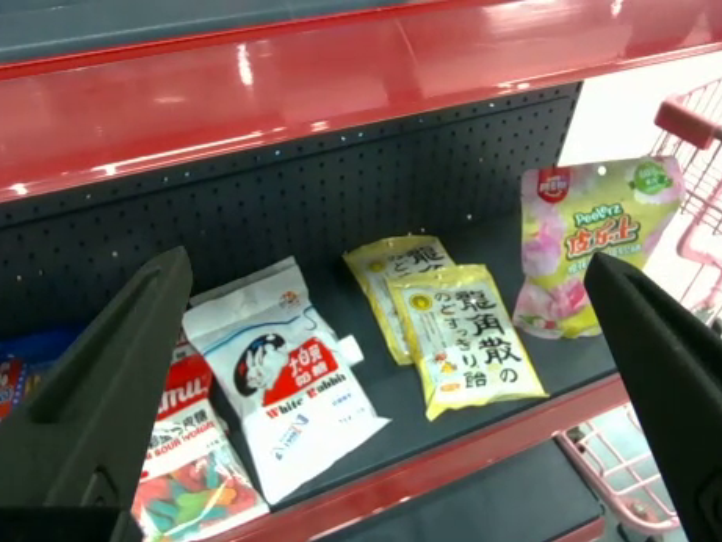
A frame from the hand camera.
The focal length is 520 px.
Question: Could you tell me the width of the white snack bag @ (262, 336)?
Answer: 11.9 cm

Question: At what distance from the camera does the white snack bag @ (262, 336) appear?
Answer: 54.3 cm

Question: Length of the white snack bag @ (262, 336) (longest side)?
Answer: 21.2 cm

